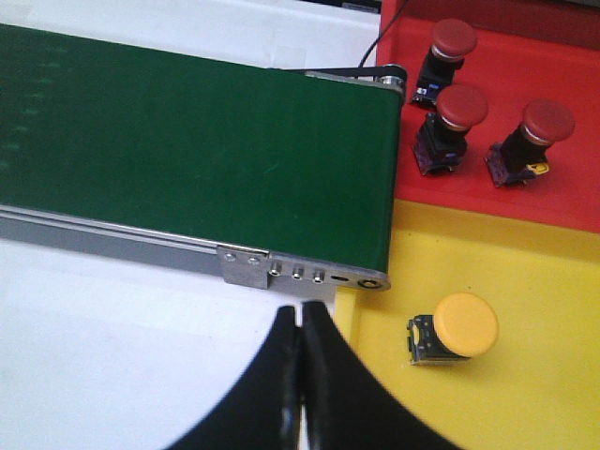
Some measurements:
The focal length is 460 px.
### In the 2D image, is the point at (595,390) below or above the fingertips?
Below

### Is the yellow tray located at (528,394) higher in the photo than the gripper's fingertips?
No

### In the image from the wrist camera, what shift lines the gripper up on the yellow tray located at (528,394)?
Right by 15.9 cm / down by 16.3 cm

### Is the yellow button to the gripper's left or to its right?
Right

